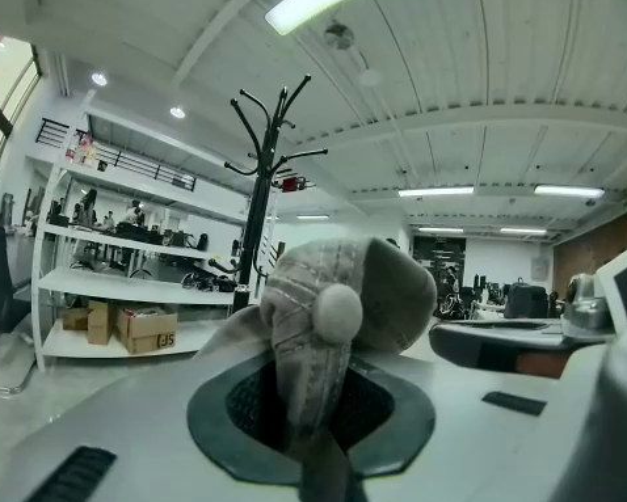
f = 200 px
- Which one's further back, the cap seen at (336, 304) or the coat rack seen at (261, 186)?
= coat rack
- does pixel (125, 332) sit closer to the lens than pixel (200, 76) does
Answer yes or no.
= yes
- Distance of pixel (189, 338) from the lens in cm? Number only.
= 155.6
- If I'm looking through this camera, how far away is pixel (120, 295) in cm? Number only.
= 101.0
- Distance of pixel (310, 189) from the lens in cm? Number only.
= 499.2
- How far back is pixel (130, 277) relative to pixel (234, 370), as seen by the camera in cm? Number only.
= 142.6
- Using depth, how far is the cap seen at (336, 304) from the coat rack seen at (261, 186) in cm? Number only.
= 58.1
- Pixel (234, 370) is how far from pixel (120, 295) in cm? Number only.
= 163.5
